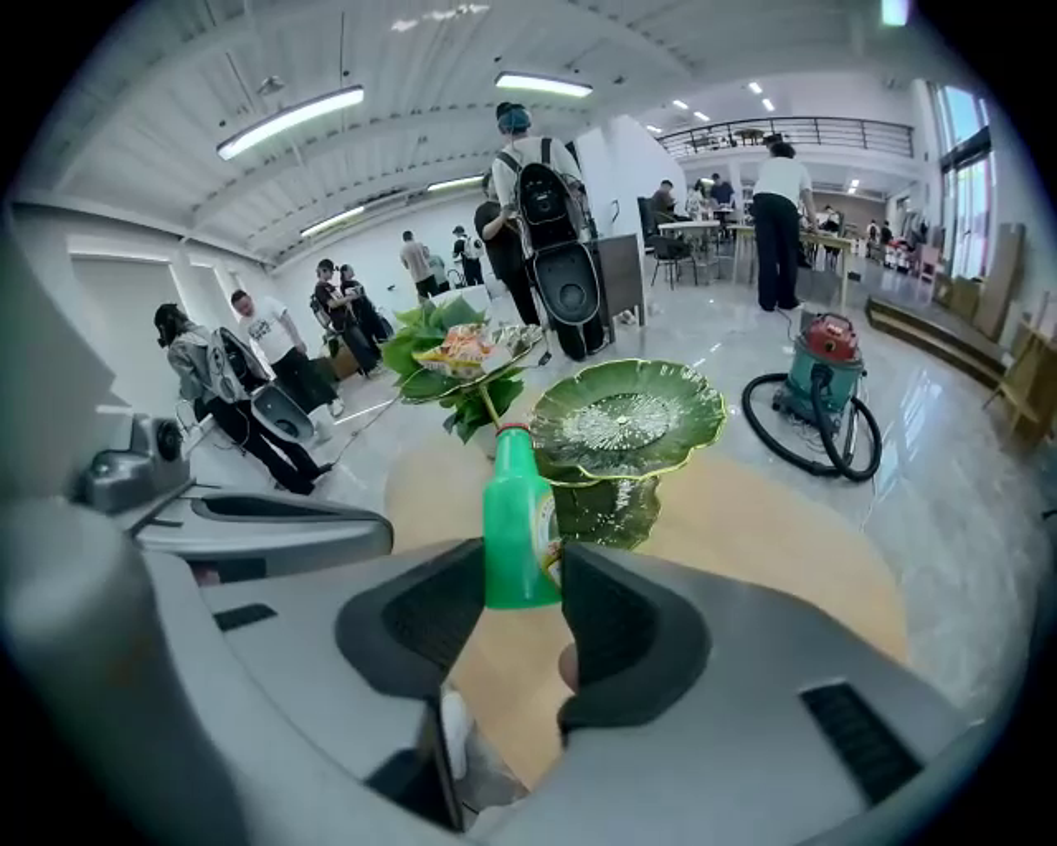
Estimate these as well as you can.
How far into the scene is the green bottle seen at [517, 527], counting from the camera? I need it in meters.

The depth is 0.102 meters.

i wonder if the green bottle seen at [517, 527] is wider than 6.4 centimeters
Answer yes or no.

No.

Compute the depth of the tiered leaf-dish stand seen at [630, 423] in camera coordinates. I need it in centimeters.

The camera is 26.2 centimeters from the tiered leaf-dish stand seen at [630, 423].

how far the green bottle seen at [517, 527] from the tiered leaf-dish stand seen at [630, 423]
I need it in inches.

Around 8.0 inches.

